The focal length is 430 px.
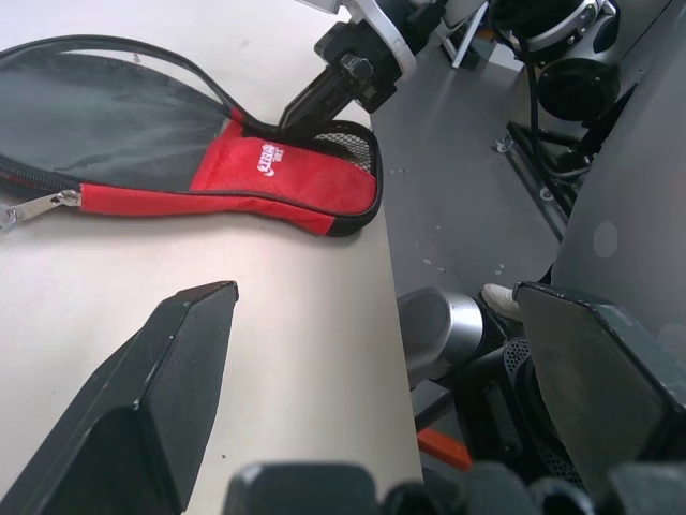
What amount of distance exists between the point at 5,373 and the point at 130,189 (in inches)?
4.15

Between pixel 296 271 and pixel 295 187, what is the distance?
0.064m

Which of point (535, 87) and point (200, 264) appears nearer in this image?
point (200, 264)

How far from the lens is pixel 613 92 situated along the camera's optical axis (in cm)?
30.5

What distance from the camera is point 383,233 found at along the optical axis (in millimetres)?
318

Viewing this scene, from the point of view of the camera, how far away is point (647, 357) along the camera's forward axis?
6.5cm

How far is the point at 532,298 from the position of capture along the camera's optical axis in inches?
3.85

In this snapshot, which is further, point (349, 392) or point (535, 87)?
point (535, 87)

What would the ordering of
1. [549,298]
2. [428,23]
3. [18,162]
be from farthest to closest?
[428,23]
[18,162]
[549,298]

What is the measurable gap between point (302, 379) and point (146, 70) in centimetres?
26.2

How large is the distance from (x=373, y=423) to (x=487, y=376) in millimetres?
127

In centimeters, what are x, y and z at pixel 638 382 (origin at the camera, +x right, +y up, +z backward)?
(4.3, -1.8, -6.3)

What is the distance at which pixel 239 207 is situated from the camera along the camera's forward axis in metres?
0.268

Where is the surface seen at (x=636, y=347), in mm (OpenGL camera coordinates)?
(45, -14, -67)

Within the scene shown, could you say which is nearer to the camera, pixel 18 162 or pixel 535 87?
pixel 18 162

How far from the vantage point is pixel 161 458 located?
63mm

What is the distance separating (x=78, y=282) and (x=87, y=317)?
0.070ft

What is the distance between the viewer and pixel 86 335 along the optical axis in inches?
7.95

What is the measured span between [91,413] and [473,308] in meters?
0.289

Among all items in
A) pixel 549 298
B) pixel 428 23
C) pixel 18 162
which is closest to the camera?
pixel 549 298

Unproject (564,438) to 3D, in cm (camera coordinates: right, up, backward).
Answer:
(4.1, -3.4, -8.1)

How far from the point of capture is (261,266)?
26.0 cm

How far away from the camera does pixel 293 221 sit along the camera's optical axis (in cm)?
28.3
